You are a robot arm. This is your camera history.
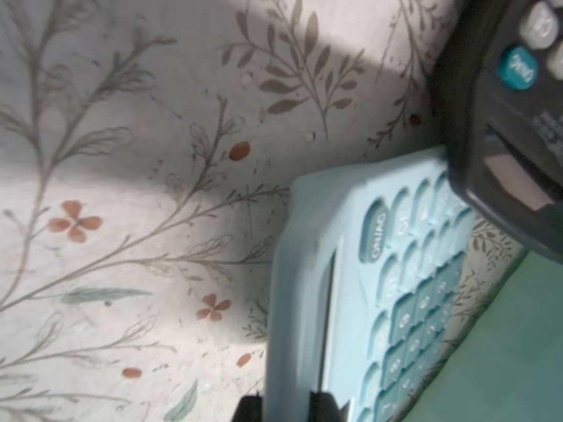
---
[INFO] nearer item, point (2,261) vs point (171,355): point (2,261)
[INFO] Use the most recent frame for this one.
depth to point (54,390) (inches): 5.4
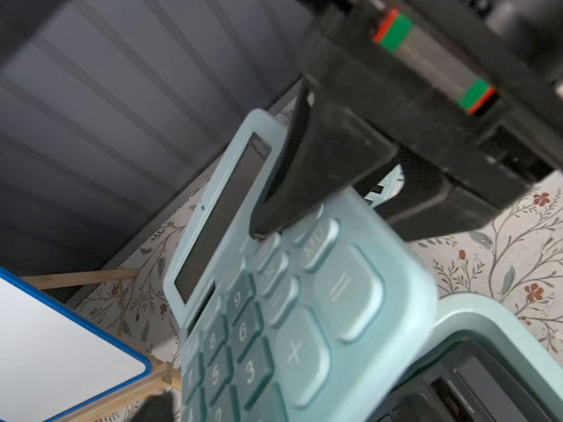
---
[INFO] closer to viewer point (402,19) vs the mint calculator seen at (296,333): point (402,19)
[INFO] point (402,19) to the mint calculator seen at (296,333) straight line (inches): 2.9
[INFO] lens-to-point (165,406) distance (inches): 3.6
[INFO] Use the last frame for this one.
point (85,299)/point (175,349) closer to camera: point (175,349)
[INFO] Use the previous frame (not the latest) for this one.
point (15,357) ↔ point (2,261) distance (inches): 1.5
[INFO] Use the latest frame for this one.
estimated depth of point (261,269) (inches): 5.0
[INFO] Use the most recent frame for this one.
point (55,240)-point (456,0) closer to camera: point (456,0)
